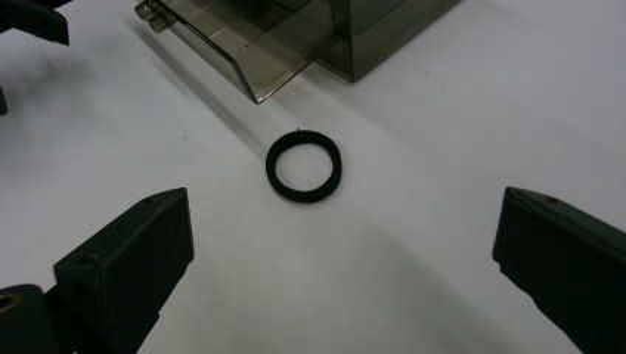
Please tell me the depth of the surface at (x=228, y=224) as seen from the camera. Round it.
That's 0.18 m.
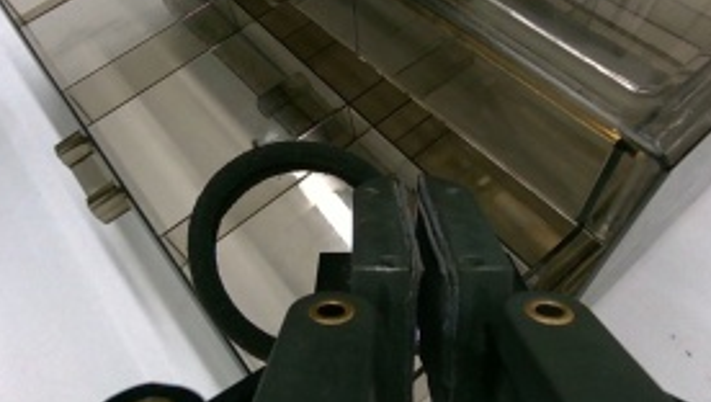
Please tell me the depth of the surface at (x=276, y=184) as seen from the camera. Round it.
That's 0.22 m.
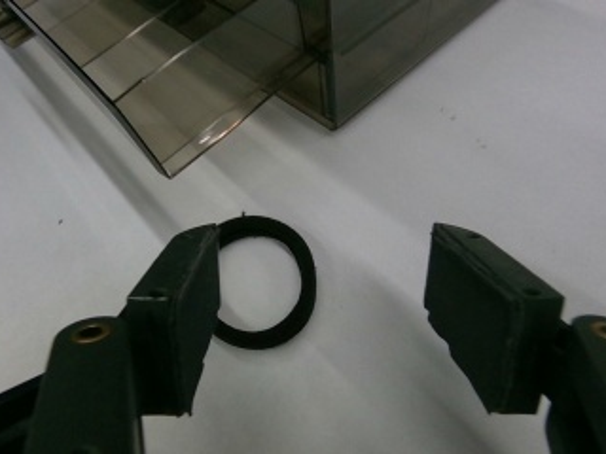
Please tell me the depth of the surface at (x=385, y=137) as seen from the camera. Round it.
That's 0.17 m.
